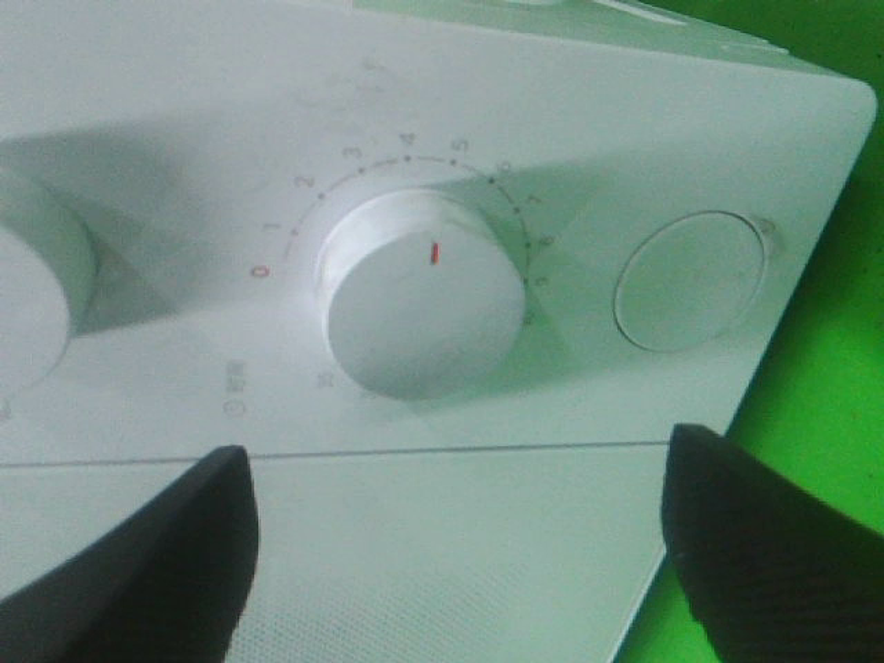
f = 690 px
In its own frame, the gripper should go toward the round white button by 5 centimetres to the right and 2 centimetres up.
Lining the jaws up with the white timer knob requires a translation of 0 centimetres to the left and 3 centimetres up.
